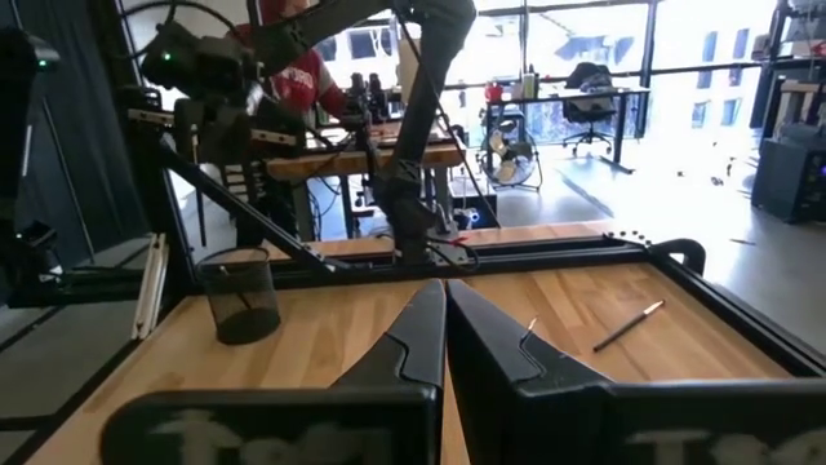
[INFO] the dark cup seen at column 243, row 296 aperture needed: 3.0 inches
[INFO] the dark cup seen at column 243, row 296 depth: 20.3 inches
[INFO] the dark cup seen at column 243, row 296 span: 4.9 inches
